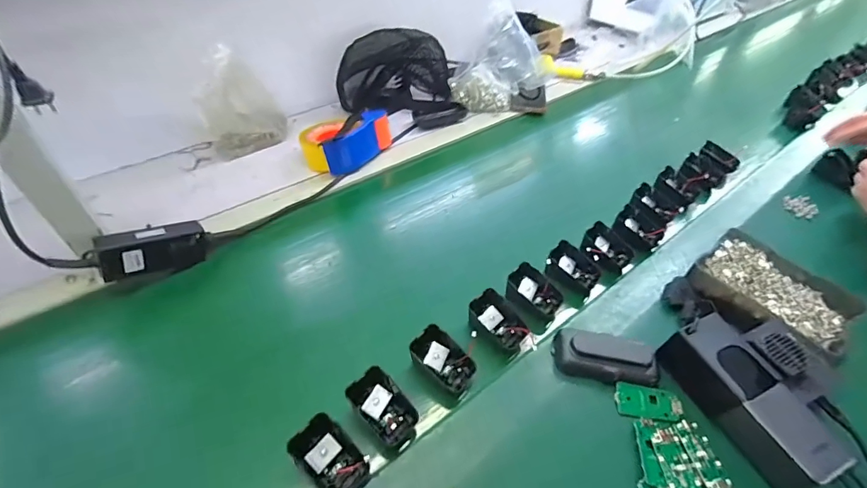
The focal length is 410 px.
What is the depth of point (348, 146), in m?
0.690
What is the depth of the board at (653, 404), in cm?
42.1
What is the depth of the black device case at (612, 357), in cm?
44.4
